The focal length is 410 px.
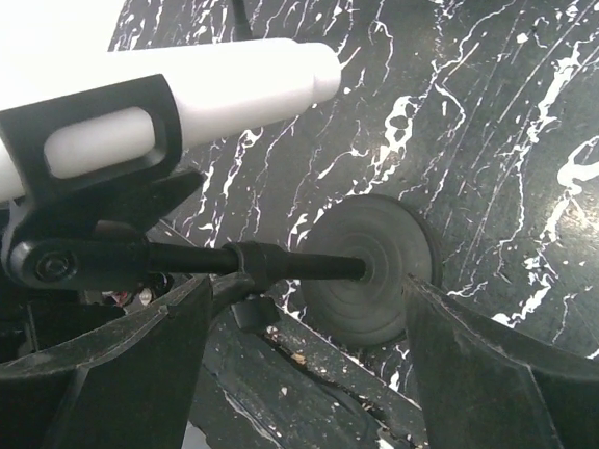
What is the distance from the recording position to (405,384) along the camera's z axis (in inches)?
11.10

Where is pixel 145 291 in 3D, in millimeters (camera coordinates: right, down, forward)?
(-179, 78, 474)

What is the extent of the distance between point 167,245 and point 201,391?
26.9 cm

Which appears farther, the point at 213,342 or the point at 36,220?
the point at 213,342

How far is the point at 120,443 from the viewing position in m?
0.079

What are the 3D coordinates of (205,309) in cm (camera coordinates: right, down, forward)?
(-3.2, 2.9, 14.1)

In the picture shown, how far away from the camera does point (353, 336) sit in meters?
0.311

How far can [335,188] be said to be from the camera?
344 millimetres

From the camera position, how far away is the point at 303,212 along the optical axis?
1.184 feet

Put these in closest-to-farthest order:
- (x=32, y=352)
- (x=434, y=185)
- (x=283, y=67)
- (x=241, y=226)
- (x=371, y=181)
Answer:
(x=283, y=67) < (x=32, y=352) < (x=434, y=185) < (x=371, y=181) < (x=241, y=226)

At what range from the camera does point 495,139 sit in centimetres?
27.1

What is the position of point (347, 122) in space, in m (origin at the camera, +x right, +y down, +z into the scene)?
(0.041, -0.087, 0.347)

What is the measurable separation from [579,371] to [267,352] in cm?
32.3

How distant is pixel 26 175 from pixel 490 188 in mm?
255

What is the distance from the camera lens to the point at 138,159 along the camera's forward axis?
126 mm

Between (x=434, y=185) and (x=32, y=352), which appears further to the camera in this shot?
(x=434, y=185)

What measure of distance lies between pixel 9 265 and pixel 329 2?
353 millimetres

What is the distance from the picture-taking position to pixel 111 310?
211 mm

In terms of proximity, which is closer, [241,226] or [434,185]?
[434,185]

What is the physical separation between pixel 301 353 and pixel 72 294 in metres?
0.203

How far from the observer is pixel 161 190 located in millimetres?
204

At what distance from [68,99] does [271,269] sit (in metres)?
0.130

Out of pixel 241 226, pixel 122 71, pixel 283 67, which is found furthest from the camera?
pixel 241 226
